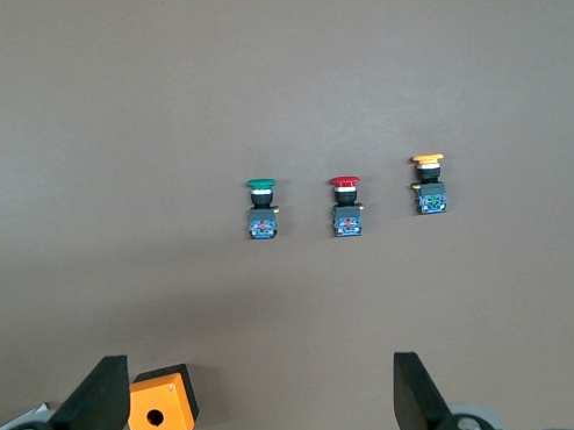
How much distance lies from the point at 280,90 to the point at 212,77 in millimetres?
95

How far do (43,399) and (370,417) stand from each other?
47.0 cm

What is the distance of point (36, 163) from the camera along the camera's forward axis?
62.3 centimetres

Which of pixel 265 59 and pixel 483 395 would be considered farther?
pixel 483 395

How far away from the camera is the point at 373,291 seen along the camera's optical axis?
63.0cm

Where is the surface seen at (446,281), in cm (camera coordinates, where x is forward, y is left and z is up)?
(62.6, -22.2, -9.3)

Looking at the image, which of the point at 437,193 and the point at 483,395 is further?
the point at 483,395

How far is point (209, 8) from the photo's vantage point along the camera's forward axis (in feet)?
1.957

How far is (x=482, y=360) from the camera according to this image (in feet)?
2.085

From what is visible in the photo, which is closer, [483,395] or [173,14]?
[173,14]

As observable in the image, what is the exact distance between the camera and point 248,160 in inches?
24.25

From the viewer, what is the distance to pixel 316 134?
0.610 m

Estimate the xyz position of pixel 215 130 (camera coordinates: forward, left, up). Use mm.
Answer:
(613, 98, 116)

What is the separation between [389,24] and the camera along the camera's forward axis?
0.593 m

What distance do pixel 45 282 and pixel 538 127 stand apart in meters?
0.718

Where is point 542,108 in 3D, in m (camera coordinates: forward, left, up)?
(0.599, -0.347, 0.145)

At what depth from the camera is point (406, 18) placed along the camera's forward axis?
59.1cm

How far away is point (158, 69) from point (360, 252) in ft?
1.229

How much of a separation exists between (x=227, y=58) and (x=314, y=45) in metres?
0.119

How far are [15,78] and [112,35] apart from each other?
0.148 metres

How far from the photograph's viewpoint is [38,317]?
2.115 ft
